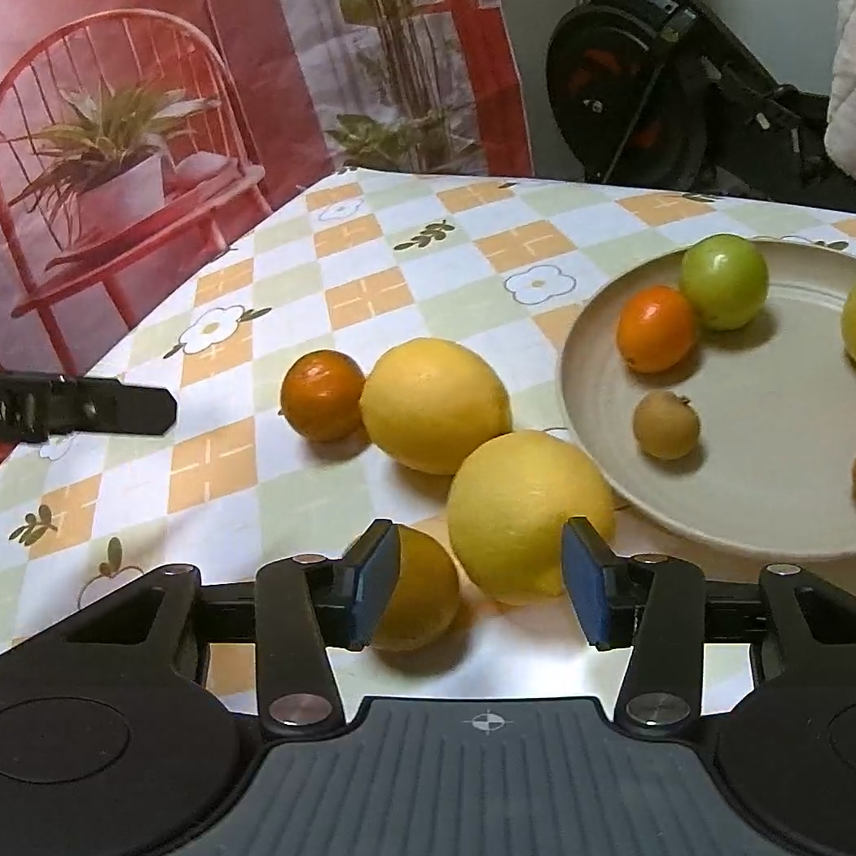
Question: Viewing this image upside down (turned, not mirrored), which side of the dark orange at (655, 325) is the yellow fruit at (515, 494) on, left or right?
A. right
B. left
Answer: A

Question: From the camera's view, which side of the yellow fruit at (515, 494) faces away from the dark orange at (655, 325), right or left, so a sideways reach there won't hit the dark orange at (655, 325)?
A. right
B. left
Answer: B

